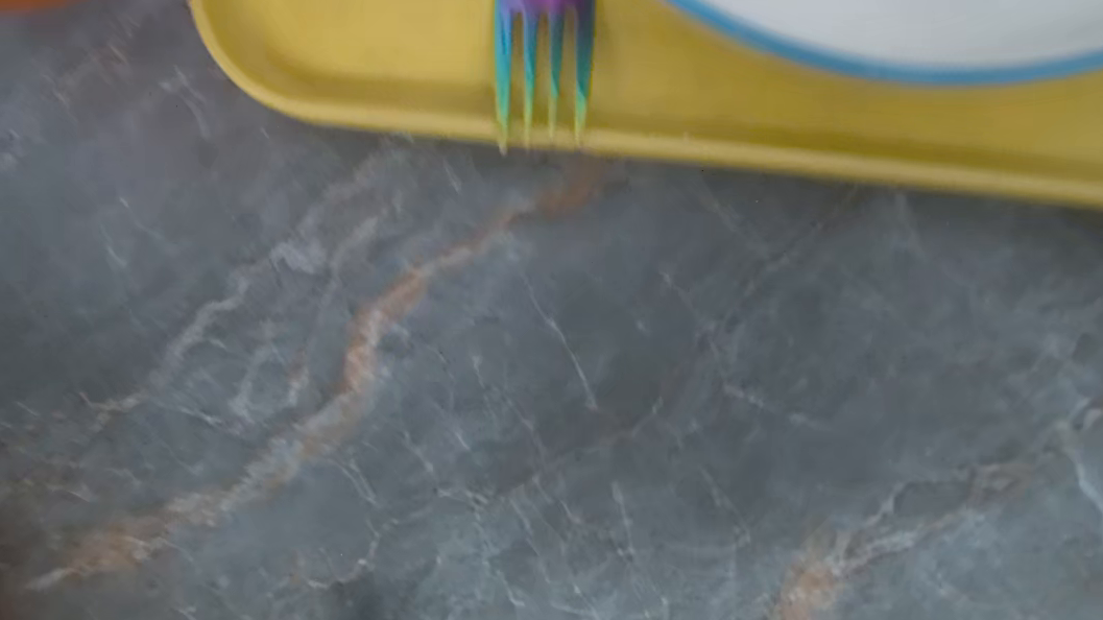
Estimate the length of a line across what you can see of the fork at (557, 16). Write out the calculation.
Real size ≈ 2.2 cm
Edge pixels: (496, 16), (593, 16)
Apparent size = 593 − 496 = 97 px
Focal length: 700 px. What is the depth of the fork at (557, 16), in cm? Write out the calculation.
Depth = focal length × real size ÷ apparent size = 700 × 2.2 ÷ 97 = 15.9 cm
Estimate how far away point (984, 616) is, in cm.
14.9
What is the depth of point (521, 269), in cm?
16.5
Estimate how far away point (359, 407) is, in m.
0.167
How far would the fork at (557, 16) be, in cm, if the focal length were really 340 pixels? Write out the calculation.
Depth = focal length × real size ÷ apparent size = 340 × 2.2 ÷ 97 = 7.7 cm
